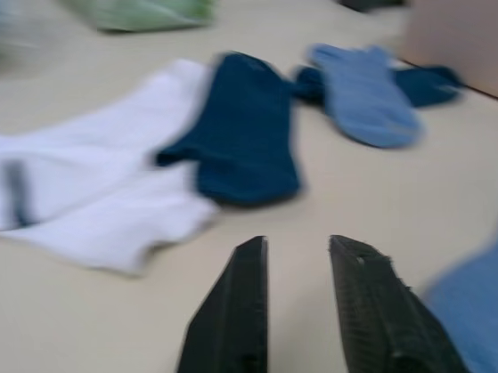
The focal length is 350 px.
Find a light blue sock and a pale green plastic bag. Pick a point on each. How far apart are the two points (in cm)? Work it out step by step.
Light blue sock: at (368, 107), depth: about 31.5 cm
Pale green plastic bag: at (122, 15), depth: about 37.3 cm
Difference across the image: about 27.0 cm
Depth difference = 37.3 - 31.5 = 5.8 cm
Distance = sqrt(difference across the image^2 + depth difference^2) = sqrt(27.0^2 + 5.8^2) = 27.6 cm
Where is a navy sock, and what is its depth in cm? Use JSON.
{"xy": [435, 85], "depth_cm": 37.7}
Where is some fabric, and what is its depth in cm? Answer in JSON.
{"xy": [239, 137], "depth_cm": 24.7}
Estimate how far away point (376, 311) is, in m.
0.064
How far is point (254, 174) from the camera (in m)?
0.216
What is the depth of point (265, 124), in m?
0.270
